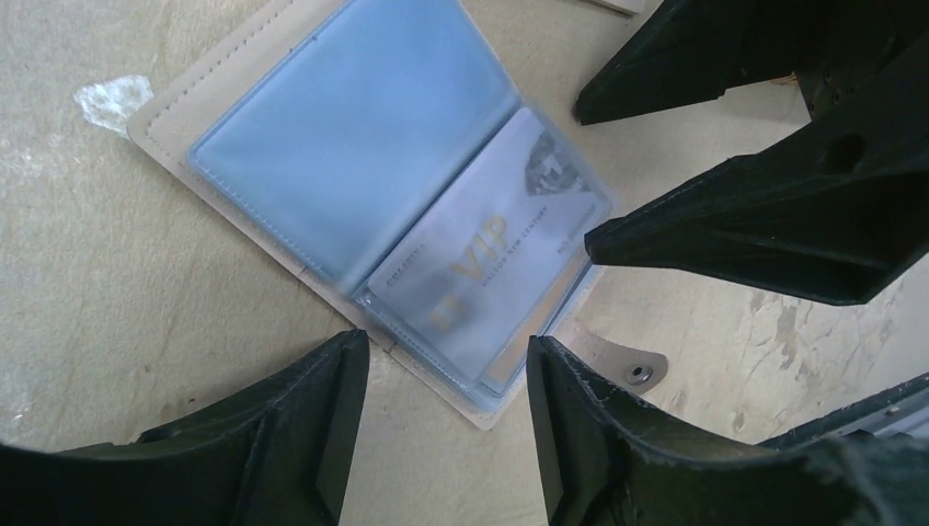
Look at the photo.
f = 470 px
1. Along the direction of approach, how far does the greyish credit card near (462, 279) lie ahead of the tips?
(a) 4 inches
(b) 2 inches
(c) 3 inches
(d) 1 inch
(d)
